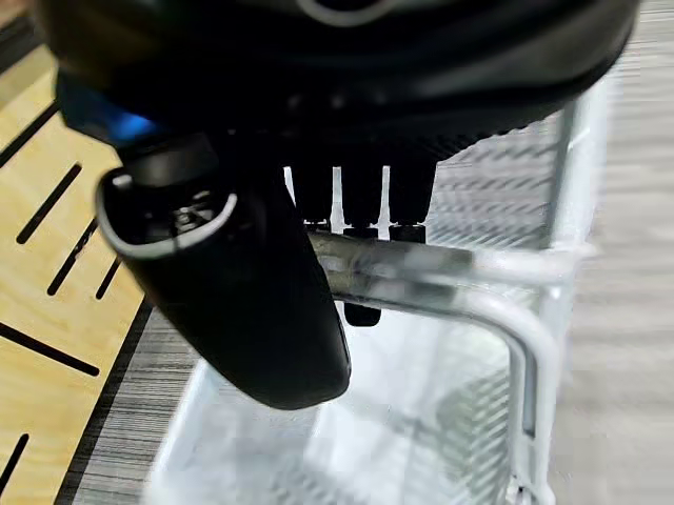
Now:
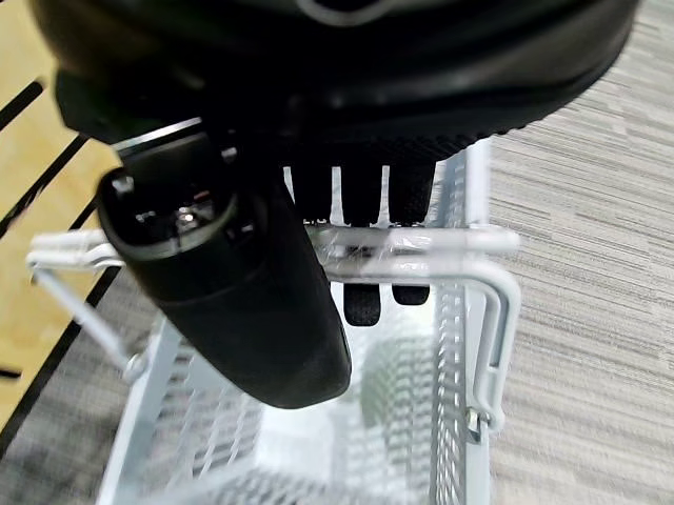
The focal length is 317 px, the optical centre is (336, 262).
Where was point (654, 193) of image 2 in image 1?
hidden
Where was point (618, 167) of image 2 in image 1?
hidden
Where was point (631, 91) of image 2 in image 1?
hidden
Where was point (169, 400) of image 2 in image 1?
hidden
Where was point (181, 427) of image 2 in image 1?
hidden
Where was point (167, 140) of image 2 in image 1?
on the gripper
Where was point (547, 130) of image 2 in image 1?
hidden
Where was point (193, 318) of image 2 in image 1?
on the gripper
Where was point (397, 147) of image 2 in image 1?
on the gripper
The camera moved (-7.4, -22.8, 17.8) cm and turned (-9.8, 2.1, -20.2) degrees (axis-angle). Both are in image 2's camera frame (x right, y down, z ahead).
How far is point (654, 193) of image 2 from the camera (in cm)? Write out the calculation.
In image 1: hidden, so can't triangulate
Estimated depth: about 83.2 cm
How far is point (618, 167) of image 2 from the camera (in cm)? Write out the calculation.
In image 1: hidden, so can't triangulate
Estimated depth: about 87.3 cm
